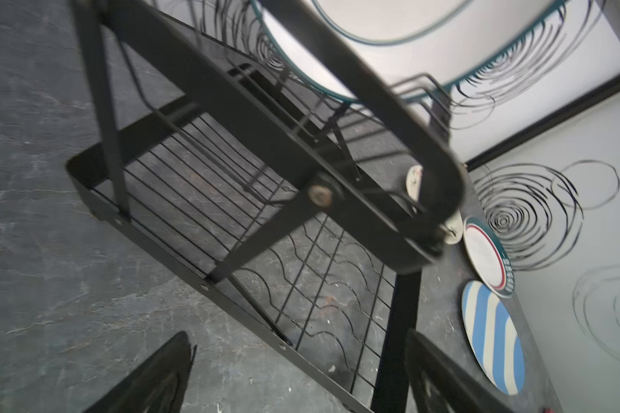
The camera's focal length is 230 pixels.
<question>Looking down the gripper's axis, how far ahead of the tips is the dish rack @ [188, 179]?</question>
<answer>234 mm.</answer>
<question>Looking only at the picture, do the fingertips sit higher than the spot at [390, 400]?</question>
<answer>Yes.</answer>
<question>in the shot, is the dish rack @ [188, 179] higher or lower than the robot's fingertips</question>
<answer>Higher.</answer>
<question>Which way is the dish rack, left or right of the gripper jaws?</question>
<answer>Left.</answer>
